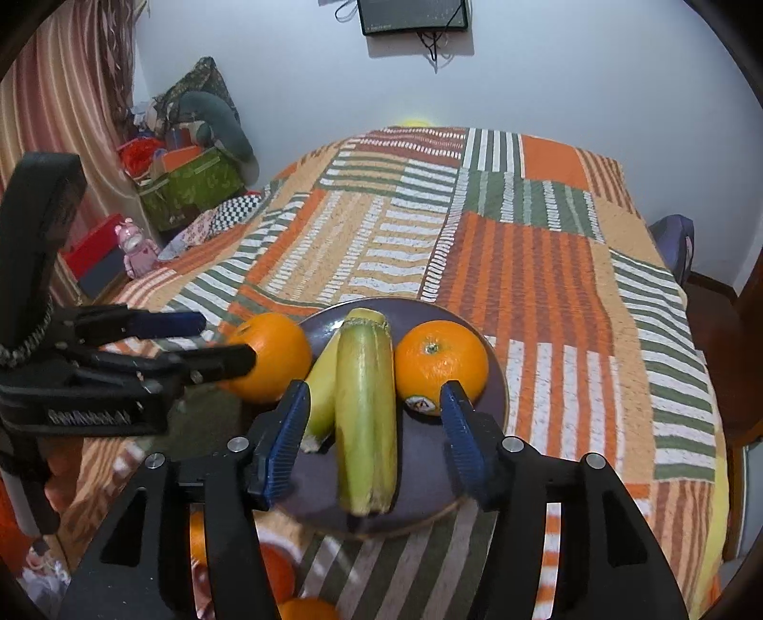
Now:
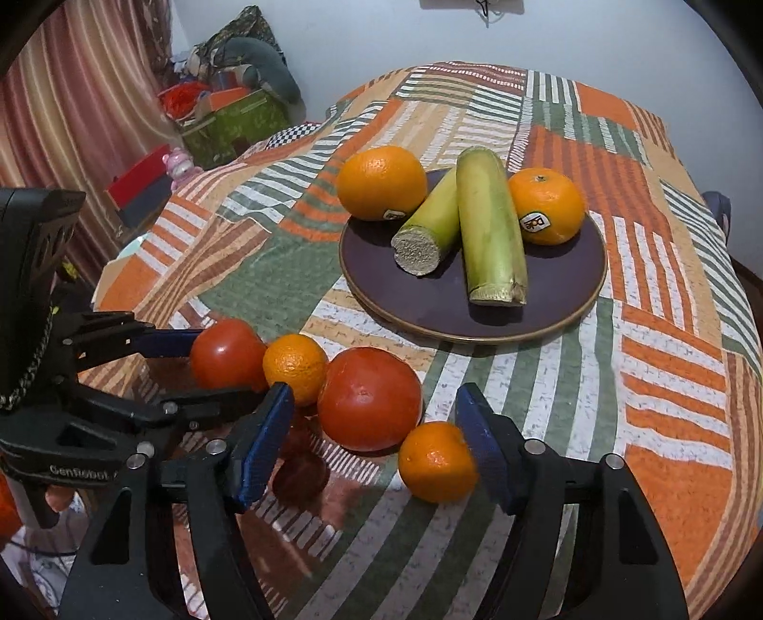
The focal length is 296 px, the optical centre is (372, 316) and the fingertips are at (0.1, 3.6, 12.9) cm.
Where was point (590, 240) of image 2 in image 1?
[494, 397]
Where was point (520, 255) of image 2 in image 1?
[384, 464]
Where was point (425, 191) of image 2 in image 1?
[309, 363]
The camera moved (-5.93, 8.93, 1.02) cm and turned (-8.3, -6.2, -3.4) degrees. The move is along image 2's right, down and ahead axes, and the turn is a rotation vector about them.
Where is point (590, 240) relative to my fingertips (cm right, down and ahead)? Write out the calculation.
Match in image 1: (494, 397)
Lens distortion: too large to triangulate
Estimated depth ≈ 16.0 cm
Right of the camera ≈ 15.2 cm
Down from the camera ≈ -5.3 cm
From the fingertips = (right, down, depth) - fingertips = (15.2, -5.3, 16.0) - (0.1, 3.6, 12.9) = (15.1, -8.9, 3.1) cm
Is that point where the fingertips would close? no
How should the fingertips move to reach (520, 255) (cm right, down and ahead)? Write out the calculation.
Match in image 1: (384, 464)
Lens distortion: too large to triangulate
Estimated depth ≈ 14.1 cm
Right of the camera ≈ 7.8 cm
Down from the camera ≈ -3.2 cm
From the fingertips = (right, down, depth) - fingertips = (7.8, -3.2, 14.1) - (0.1, 3.6, 12.9) = (7.7, -6.8, 1.2) cm
Is that point where the fingertips would close? no
